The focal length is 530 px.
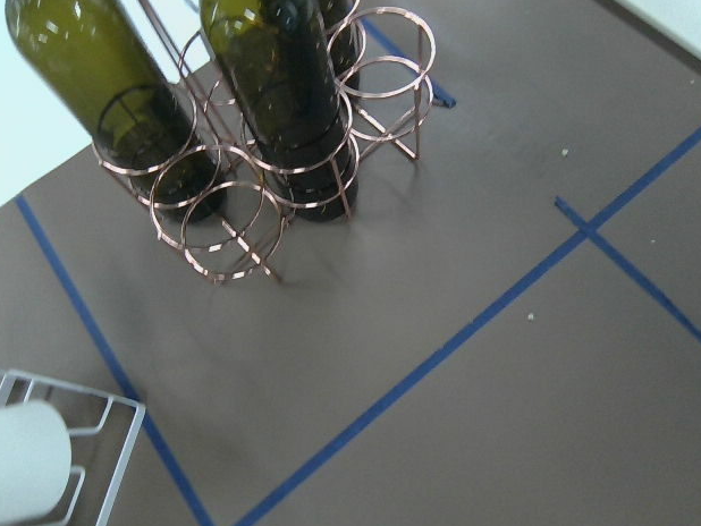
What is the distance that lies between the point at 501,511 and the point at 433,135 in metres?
0.34

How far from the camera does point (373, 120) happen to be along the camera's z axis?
52.8cm

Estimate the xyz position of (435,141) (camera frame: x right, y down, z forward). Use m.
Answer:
(0.082, -0.119, 0.514)

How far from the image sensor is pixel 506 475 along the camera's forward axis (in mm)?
413

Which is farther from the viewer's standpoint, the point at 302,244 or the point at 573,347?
the point at 302,244

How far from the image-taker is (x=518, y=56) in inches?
21.06

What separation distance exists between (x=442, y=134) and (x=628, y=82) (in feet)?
0.62

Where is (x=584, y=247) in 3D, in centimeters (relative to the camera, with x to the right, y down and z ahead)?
(20.5, -1.3, 46.3)

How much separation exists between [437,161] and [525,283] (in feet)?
0.47

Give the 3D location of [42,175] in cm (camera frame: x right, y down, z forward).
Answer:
(-31.9, -9.1, 54.6)

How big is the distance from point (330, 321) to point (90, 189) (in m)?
0.29

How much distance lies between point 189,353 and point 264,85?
24.9 centimetres

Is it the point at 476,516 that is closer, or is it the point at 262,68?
the point at 262,68

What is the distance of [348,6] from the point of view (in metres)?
0.51

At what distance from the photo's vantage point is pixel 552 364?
436 millimetres

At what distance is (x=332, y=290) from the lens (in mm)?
474

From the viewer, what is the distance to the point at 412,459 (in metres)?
0.42

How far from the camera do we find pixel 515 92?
521 mm

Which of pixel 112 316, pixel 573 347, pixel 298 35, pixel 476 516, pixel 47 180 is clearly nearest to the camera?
pixel 298 35

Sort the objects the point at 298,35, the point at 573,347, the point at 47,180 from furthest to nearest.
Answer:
the point at 47,180 → the point at 573,347 → the point at 298,35

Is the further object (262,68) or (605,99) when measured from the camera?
(605,99)

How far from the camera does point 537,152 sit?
0.50 metres

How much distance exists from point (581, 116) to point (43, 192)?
0.54 m
